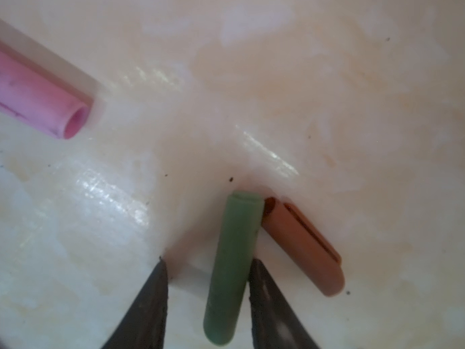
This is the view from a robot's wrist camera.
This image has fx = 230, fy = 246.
I want to know how far the green cap at (230, 266) is from the camera. Tell me briefly.
3 inches.
Could you tell me how far apart the green cap at (230, 266) and the brown cap at (304, 248) really are? Tell me briefly.
Roughly 1 inch.
The brown cap at (304, 248) less wide than 1 inch? Write 1 for yes and 0 for no.
1
What's the depth to the brown cap at (304, 248)? Tell me briefly.
Looks like 3 inches.
